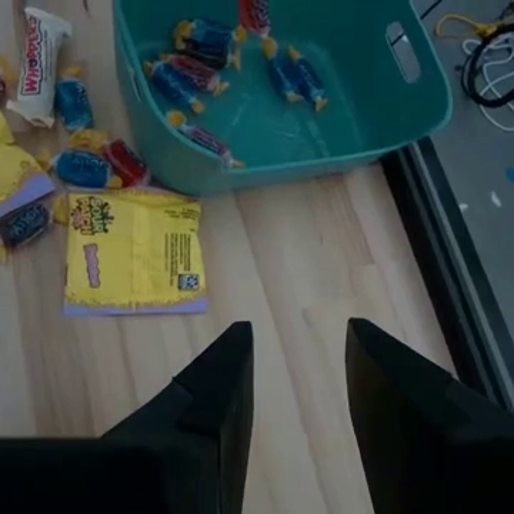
(1) Tapping the yellow packet located at (136, 269) on its right edge sends it which way, away from the centre or toward the centre of the image?
[A] toward the centre [B] away from the centre
Solution: [B] away from the centre
(2) Splitting the image down the middle and listing items per half, on which half's list, right or left, does the small candy located at (164, 76) appear?
[A] right [B] left
Solution: [B] left
